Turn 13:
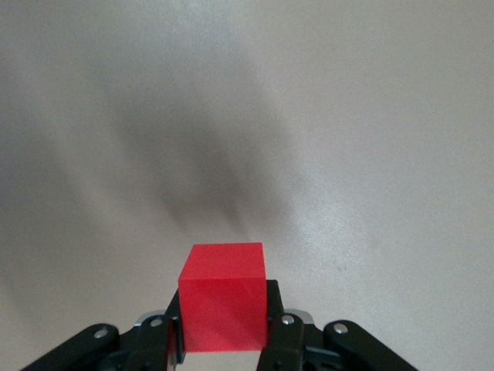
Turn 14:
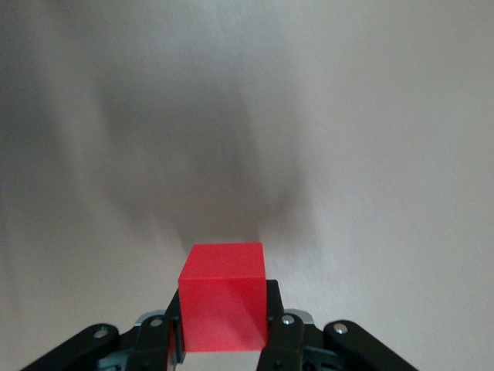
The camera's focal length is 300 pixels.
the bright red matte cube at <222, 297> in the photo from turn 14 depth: 12 centimetres.
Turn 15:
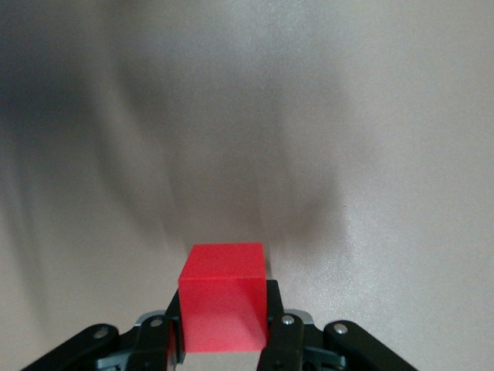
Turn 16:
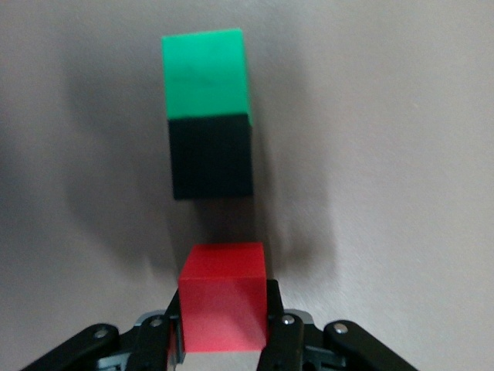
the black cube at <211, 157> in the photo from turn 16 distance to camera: 13 centimetres.
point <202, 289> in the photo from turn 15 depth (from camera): 12 centimetres.
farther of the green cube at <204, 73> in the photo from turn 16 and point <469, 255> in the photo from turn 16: Point <469, 255> in the photo from turn 16.
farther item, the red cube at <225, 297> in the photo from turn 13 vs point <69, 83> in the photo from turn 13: Point <69, 83> in the photo from turn 13.
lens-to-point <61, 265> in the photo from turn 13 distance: 24 centimetres.
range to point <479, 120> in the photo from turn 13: 22 centimetres.
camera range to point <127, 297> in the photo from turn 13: 24 centimetres.
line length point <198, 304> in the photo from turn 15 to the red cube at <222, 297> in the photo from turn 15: 1 centimetre.
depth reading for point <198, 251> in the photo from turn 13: 15 centimetres.
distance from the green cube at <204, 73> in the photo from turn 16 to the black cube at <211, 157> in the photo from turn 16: 4 centimetres.
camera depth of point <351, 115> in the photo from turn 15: 16 centimetres.
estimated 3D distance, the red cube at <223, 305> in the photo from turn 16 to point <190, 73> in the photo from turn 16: 10 centimetres.
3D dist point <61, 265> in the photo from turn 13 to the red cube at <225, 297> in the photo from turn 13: 19 centimetres.
